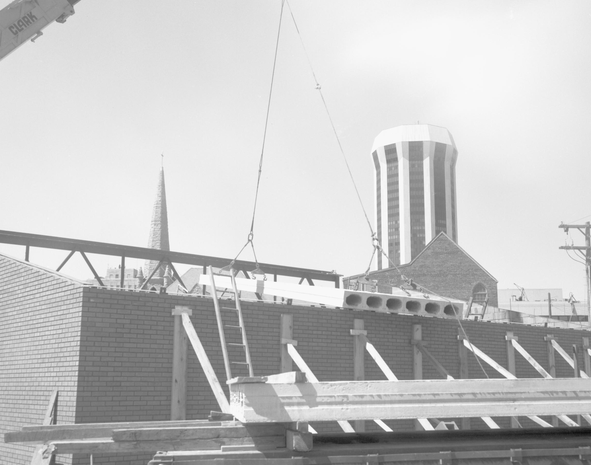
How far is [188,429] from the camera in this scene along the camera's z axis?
5.15 metres

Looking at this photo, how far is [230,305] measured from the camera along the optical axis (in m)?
10.1

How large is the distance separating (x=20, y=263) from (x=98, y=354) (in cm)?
301

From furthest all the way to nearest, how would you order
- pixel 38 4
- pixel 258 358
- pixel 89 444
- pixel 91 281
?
pixel 91 281, pixel 258 358, pixel 38 4, pixel 89 444

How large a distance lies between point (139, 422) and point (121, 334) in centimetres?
226

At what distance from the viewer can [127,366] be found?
9032mm

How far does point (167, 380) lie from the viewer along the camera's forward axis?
30.6ft

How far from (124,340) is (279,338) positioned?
2706 millimetres

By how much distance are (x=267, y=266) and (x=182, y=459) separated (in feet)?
37.9

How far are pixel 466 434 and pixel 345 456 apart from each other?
1778 mm

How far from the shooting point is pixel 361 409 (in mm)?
4917

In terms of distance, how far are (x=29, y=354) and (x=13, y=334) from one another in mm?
872

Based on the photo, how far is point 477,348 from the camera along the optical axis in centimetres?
1341

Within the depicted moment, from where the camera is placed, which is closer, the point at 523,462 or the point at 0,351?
the point at 523,462

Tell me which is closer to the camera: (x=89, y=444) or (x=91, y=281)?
(x=89, y=444)

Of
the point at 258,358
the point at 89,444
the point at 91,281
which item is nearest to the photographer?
the point at 89,444

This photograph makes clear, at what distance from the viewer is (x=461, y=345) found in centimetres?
1309

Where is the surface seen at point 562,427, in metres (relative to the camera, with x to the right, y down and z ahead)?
(2.80, 2.04, 6.59)

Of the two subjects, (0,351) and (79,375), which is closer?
(79,375)

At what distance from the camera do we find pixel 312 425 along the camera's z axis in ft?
33.5

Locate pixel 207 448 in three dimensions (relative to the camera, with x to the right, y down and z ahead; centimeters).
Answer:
(-71, 175, 512)

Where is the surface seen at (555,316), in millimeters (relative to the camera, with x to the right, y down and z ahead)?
(23728, 7699, 57285)

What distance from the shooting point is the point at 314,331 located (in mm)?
11068
